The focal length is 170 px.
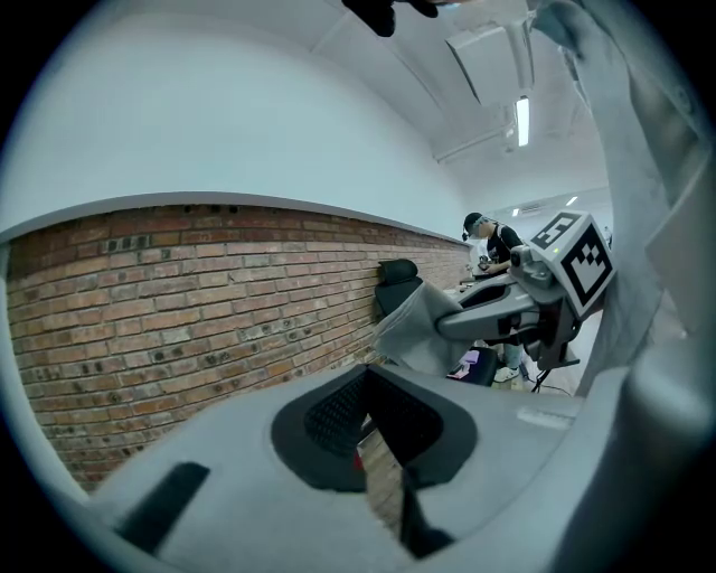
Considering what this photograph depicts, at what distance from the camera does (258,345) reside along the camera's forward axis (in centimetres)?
61.5

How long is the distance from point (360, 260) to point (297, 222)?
0.450 meters

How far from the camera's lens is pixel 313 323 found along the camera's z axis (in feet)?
2.624

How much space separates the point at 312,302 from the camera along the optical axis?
31.85 inches

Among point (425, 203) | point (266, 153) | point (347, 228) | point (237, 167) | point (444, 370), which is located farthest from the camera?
point (425, 203)

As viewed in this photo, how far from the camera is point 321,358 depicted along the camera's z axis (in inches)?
31.64

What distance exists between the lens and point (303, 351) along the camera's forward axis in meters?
0.746

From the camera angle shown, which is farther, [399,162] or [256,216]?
[399,162]

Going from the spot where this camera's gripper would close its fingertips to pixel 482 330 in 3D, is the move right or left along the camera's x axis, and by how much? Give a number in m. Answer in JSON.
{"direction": "right", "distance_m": 0.115}

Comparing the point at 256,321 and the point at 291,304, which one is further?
the point at 291,304

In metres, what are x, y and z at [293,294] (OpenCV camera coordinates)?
(-0.312, 0.051, 0.749)

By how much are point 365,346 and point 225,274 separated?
83.6cm

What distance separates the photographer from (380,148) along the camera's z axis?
114.1cm

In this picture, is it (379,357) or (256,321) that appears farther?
(379,357)

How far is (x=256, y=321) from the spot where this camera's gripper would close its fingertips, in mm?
681

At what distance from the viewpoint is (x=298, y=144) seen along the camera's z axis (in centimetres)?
65.0

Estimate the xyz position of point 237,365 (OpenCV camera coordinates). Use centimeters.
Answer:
(-48.8, 32.4, 54.3)

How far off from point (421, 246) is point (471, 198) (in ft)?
8.533

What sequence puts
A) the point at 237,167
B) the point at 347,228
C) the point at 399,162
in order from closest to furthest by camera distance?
the point at 237,167 → the point at 347,228 → the point at 399,162

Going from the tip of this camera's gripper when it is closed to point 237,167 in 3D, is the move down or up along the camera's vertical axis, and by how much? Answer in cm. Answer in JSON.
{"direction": "up", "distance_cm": 48.8}

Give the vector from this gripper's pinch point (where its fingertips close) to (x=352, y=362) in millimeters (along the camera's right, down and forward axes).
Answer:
(-56, 405, 825)

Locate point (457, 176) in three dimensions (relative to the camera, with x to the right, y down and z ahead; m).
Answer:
(2.025, -2.280, 2.932)

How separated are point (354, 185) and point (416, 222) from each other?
70.7 cm

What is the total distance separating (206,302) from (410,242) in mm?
1526

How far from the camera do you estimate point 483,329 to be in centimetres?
14.6

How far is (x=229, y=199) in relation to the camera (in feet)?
1.647

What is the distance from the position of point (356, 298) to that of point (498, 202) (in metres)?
3.817
